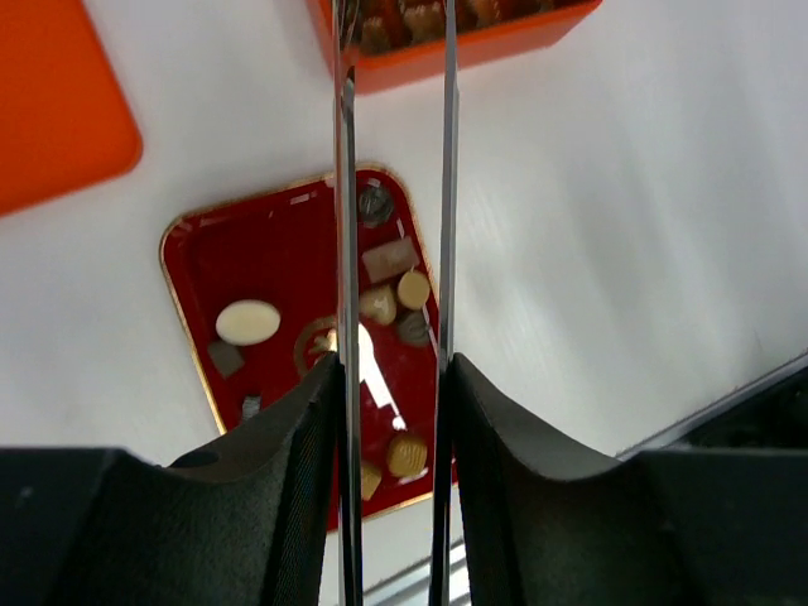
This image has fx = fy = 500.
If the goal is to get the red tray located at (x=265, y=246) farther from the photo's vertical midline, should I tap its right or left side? right
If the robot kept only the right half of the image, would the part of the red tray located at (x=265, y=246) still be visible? no
